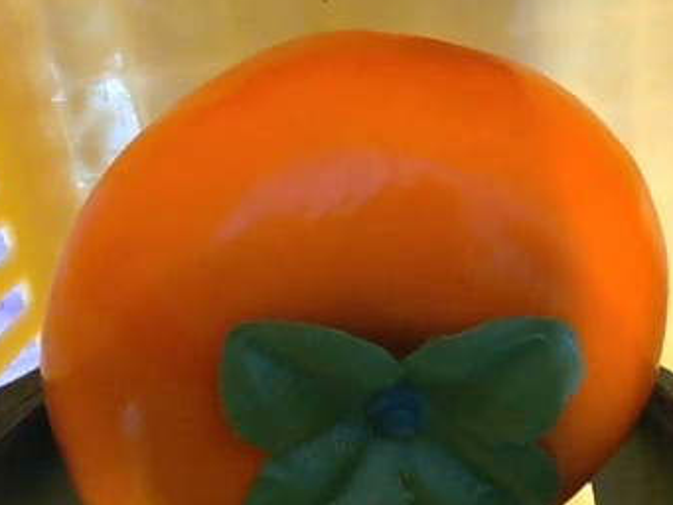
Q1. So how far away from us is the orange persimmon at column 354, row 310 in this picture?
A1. It's about 8.6 centimetres away.

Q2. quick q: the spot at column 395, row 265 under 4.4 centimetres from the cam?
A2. no

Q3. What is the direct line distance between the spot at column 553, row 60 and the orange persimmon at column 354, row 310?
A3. They're about 11.6 centimetres apart.

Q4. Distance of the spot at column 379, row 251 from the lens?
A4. Close to 8.4 centimetres.

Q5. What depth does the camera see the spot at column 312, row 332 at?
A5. About 8.4 centimetres from the camera.

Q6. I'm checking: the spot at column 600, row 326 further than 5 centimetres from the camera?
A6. yes

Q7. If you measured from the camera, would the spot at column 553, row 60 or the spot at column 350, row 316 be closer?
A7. It's the spot at column 350, row 316.

